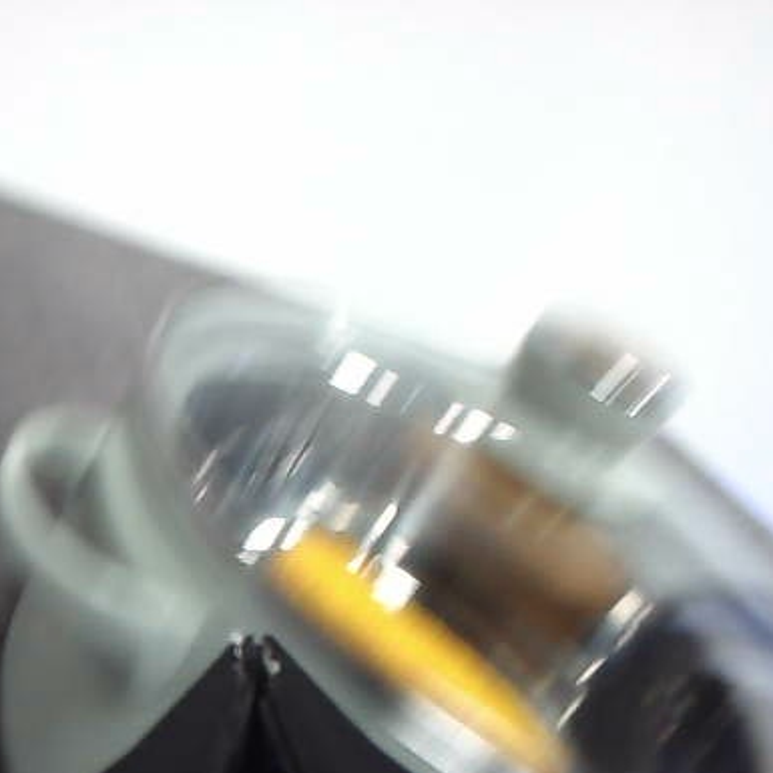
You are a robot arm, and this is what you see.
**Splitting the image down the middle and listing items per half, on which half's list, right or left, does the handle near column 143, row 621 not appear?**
right

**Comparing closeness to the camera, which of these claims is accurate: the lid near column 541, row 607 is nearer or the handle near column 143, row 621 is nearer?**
the handle is nearer

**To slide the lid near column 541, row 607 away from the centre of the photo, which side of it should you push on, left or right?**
left

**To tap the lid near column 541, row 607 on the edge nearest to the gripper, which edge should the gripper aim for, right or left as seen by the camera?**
left

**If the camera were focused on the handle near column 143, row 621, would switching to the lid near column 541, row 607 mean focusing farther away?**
yes

